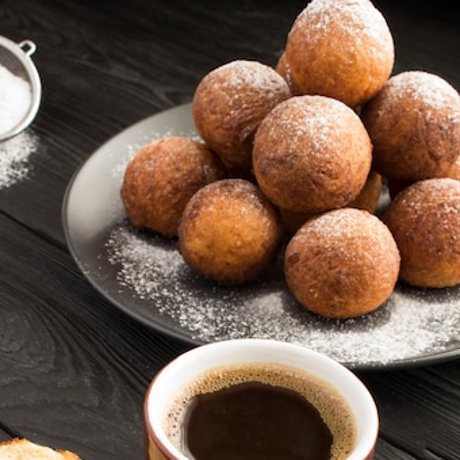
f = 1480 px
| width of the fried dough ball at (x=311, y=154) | 50mm |
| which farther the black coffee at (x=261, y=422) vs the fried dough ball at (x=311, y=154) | The fried dough ball |
